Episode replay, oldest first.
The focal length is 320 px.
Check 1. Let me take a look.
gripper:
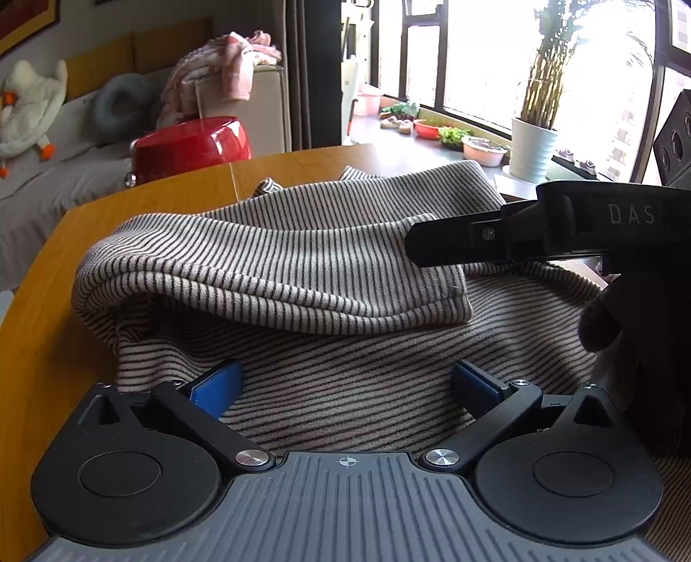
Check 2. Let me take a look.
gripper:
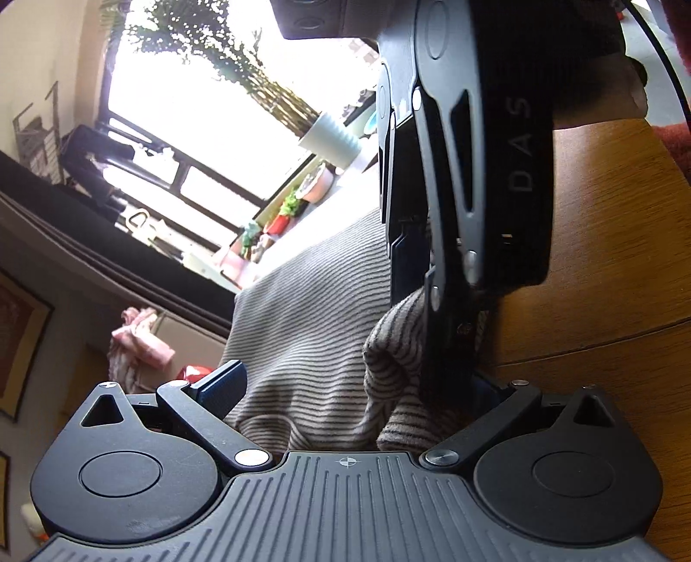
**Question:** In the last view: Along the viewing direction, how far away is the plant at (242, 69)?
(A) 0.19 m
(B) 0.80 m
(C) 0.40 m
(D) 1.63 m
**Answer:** D

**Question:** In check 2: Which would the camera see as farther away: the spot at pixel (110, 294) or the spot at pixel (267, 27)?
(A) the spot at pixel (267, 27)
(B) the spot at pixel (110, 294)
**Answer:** A

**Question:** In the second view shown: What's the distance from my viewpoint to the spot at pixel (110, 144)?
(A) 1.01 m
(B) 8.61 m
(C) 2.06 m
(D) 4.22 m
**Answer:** C

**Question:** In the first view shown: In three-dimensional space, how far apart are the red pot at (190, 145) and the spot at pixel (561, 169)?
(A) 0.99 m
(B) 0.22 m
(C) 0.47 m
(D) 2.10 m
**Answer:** D

